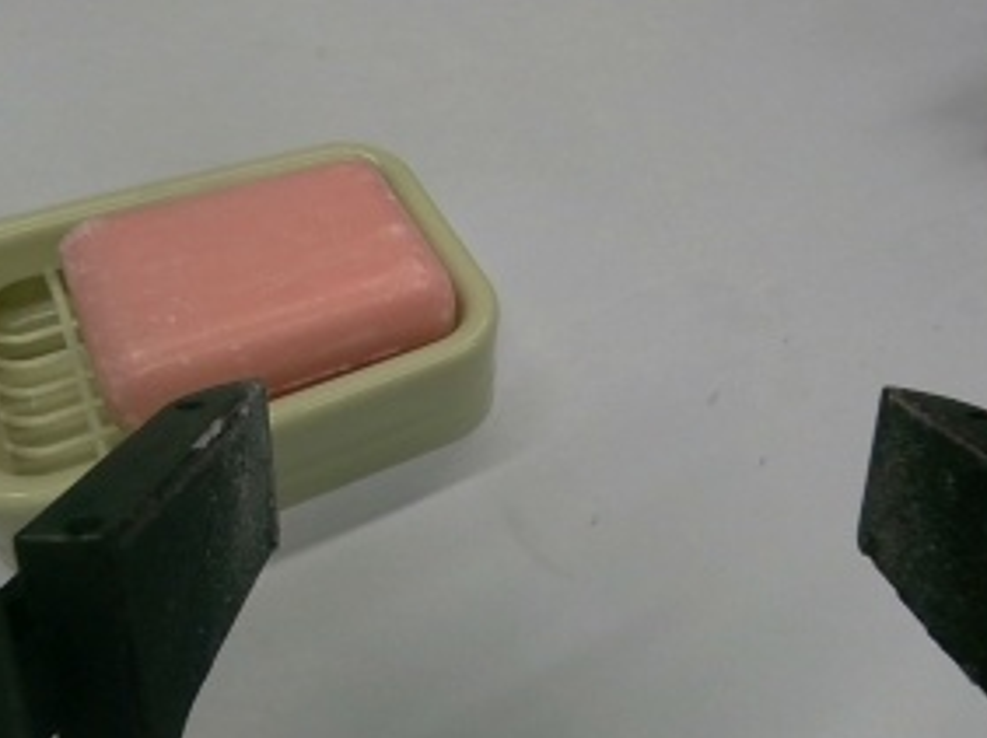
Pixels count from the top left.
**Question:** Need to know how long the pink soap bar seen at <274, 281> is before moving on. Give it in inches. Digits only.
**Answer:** 3.0

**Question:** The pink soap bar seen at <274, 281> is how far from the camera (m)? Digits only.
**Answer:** 0.164

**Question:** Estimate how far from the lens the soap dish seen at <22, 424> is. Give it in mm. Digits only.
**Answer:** 165

